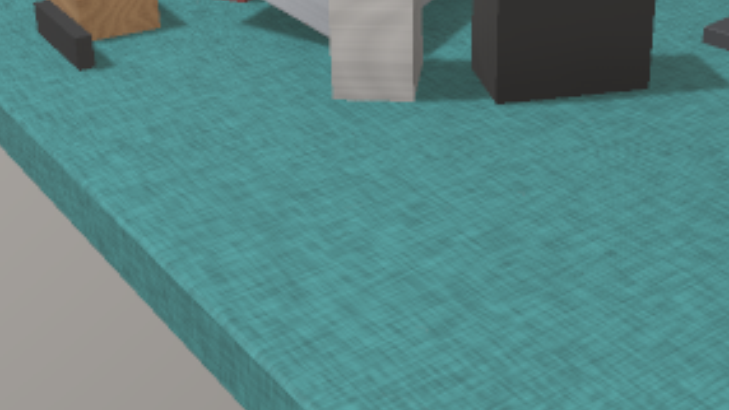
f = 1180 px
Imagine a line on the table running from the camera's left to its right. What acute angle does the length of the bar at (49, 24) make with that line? 59 degrees.
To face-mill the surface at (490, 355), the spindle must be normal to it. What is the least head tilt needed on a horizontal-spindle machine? 90 degrees.
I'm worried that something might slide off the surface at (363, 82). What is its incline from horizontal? 90 degrees.
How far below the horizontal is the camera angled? 29 degrees.
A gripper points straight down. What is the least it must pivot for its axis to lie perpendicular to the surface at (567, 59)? 90 degrees.
